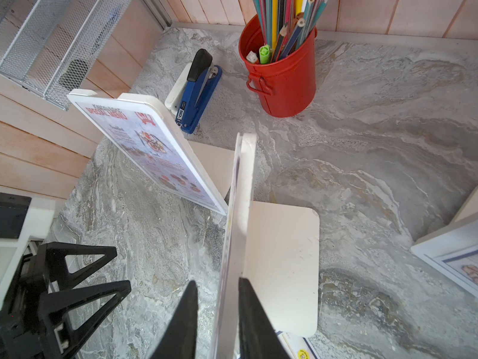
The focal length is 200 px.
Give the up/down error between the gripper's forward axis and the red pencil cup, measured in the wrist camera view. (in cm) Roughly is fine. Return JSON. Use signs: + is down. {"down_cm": -7}
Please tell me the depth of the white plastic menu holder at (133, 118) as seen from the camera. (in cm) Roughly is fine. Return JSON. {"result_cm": 20}
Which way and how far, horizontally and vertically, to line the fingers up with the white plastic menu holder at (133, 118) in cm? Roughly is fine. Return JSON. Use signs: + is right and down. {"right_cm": -9, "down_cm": -5}
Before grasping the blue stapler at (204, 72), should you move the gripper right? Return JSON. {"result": false}
